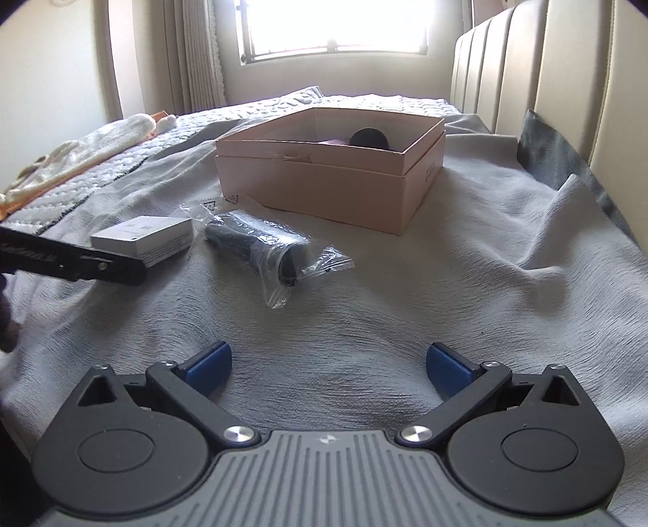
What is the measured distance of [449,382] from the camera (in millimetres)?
101

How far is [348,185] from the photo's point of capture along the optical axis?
8.97 inches

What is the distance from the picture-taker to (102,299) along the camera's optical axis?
7.22 inches

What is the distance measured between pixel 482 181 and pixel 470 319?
234 millimetres

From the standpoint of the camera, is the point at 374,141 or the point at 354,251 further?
the point at 374,141

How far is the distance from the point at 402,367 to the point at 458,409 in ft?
0.23

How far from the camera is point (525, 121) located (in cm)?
33.8

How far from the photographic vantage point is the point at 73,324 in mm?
162

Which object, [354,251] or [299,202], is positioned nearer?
[354,251]

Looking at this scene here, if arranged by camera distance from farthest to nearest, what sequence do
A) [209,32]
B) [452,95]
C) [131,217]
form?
[209,32], [452,95], [131,217]

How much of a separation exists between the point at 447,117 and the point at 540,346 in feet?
1.73

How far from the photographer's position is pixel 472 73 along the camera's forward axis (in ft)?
2.23

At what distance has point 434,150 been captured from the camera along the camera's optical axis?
28.7 centimetres

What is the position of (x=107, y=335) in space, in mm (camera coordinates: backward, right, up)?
(-156, -146, -42)

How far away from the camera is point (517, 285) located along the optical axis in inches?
6.67

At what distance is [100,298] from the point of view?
18.4 cm

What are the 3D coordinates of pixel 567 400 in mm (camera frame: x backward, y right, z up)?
(-60, 68, -36)

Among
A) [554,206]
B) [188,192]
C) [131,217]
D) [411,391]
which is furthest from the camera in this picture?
[188,192]

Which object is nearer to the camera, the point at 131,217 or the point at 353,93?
the point at 131,217

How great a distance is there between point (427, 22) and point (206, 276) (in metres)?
2.22

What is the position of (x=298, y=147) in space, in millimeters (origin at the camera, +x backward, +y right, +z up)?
(-230, -24, 101)

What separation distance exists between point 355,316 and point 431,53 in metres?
2.17

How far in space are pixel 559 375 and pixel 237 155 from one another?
29.4 centimetres
